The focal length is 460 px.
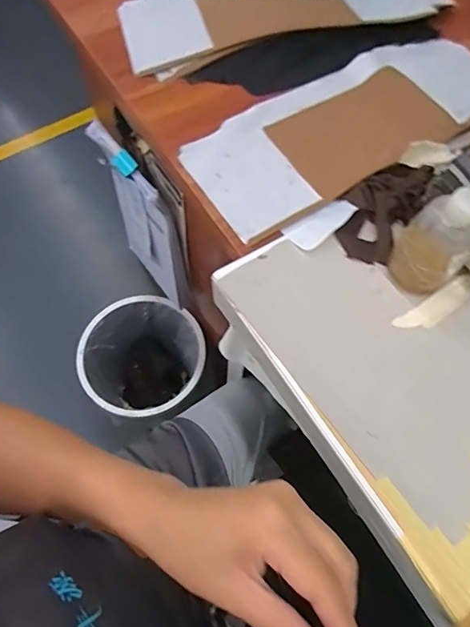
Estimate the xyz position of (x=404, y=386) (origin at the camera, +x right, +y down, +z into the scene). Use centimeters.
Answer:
(16.5, 7.2, 44.9)

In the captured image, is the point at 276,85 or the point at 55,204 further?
the point at 55,204

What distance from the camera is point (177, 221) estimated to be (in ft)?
2.379

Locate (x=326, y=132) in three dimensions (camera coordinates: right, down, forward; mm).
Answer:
(115, -228, 597)

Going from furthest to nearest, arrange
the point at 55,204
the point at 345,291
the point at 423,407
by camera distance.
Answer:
the point at 55,204 → the point at 345,291 → the point at 423,407

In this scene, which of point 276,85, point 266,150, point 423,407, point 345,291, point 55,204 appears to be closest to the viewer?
point 423,407

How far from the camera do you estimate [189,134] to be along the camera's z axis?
57.5 centimetres

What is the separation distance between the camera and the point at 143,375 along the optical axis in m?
1.128

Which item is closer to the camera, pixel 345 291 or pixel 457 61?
pixel 345 291

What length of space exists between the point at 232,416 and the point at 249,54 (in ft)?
1.650

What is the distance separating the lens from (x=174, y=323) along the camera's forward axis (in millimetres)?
1005

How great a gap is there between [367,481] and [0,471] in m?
0.299

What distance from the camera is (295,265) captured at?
0.506m

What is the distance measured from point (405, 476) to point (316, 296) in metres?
0.197

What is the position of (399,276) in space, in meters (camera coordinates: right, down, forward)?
(0.171, -0.037, 0.484)

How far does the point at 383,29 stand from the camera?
2.132 feet

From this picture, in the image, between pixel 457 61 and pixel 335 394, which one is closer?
pixel 335 394

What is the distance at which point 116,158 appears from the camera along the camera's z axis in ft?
2.279

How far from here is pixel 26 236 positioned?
4.953 feet

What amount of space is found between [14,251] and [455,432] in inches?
58.17

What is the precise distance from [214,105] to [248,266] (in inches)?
9.37

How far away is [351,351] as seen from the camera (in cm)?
47.1

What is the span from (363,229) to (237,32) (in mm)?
391
